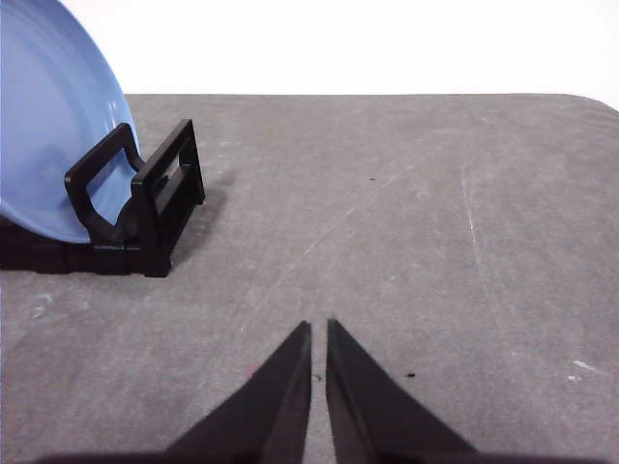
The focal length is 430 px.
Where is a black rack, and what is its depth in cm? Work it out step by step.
Location: (138, 244)
Opposite edges: (102, 140), (102, 274)
Apparent span = 274 - 140 = 134 px
Physical span ≈ 10.1 cm
Depth = focal length * physical span / apparent span = 430 * 10.1 / 134 = 32.4 cm
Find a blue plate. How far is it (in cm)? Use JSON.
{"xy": [63, 99], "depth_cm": 36.3}
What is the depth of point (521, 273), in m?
0.322
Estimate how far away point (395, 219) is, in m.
0.383
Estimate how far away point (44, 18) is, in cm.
34.5
